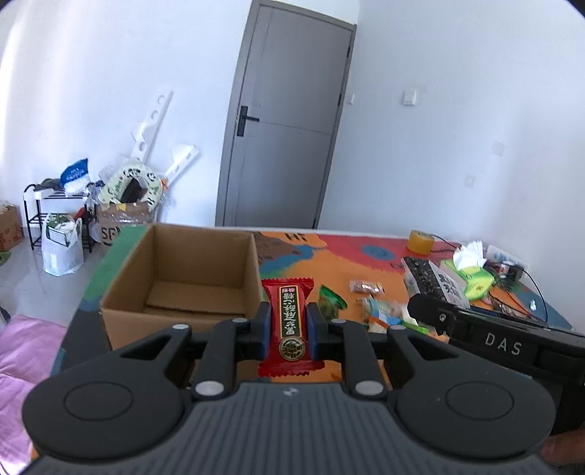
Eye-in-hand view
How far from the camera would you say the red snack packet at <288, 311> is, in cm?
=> 13.5 cm.
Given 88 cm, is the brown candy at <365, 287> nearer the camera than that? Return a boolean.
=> True
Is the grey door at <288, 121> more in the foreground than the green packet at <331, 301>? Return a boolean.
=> False
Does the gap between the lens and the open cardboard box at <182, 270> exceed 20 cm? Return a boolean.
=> True
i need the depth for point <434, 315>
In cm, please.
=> 14.6 cm.
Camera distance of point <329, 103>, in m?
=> 1.851 m.
